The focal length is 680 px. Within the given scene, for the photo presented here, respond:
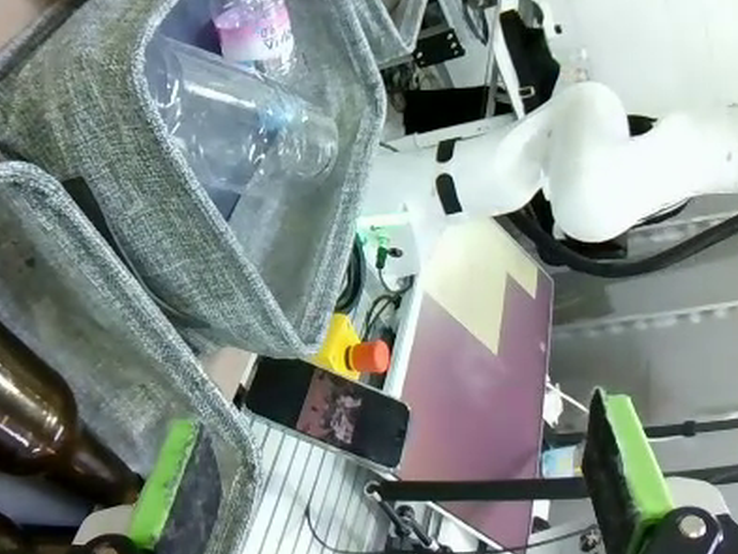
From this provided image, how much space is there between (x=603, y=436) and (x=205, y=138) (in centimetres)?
39.5

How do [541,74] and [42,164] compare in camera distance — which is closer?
[42,164]

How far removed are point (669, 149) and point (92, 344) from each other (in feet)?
2.281

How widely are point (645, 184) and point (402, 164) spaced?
1.051 ft

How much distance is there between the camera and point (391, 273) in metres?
0.994

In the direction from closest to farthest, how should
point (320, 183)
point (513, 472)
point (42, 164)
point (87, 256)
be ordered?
point (87, 256), point (42, 164), point (320, 183), point (513, 472)

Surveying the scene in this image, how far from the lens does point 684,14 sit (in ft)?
8.409

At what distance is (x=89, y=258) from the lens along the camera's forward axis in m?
0.266

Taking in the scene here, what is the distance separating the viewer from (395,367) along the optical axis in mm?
952

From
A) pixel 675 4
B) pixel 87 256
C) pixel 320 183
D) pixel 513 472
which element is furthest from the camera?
pixel 675 4

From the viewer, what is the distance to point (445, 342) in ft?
3.398

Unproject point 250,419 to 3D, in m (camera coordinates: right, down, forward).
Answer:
(-0.122, 0.151, 0.696)

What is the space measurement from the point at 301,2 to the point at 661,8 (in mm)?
2634

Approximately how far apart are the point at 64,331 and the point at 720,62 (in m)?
3.013

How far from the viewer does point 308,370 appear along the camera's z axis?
0.649m

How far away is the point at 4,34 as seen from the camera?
31.7 cm

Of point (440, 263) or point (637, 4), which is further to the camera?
point (637, 4)

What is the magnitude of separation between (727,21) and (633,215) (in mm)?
2313

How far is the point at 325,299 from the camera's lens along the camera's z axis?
441 mm

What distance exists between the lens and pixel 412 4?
0.693 metres

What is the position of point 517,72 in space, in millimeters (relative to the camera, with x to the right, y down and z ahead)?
(499, -662, 2138)

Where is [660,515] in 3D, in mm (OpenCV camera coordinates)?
(49, 39, 101)

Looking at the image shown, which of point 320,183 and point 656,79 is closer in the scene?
point 320,183
